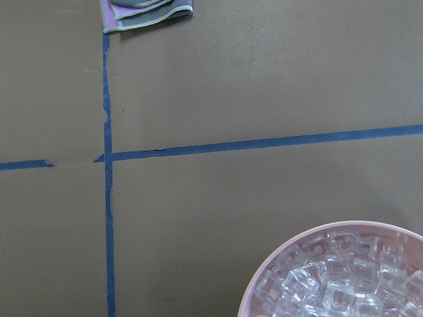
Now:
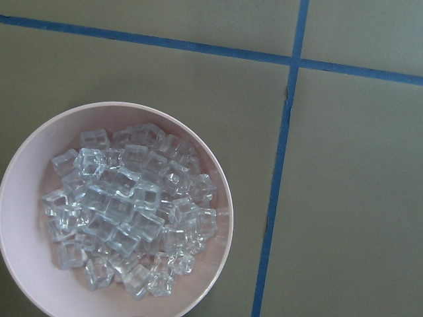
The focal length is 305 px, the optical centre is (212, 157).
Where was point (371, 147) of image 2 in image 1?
out of view
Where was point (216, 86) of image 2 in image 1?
[380, 169]
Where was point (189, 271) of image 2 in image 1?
out of view
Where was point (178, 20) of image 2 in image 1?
[322, 114]
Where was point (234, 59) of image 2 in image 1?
[391, 137]
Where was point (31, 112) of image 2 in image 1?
[200, 235]
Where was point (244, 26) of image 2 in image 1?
[390, 104]
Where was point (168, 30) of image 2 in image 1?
[315, 126]
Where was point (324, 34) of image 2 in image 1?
out of view
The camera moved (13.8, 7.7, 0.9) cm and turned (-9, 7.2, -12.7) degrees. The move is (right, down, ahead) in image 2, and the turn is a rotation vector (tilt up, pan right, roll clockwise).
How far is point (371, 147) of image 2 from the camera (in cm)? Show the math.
Match in image 1: out of view, so can't triangulate
Depth by eye ≈ 35.7 cm
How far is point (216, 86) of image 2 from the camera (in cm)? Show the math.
Match in image 1: (380, 169)
Lens distortion: small
Corrected for the turn = (380, 169) rotated by (9, -7.2, 12.7) degrees = (332, 152)
Shift in x = 332 − 216 = 116 px
Pixels from centre = 332 − 212 = 120 px
Depth = (focal length × move right − pixels from centre × move ahead) ÷ shift = (305 × 13.8 − 120 × 0.9) ÷ 116 = (4209 − 108) ÷ 116 = 4101 ÷ 116 = 35.4 cm
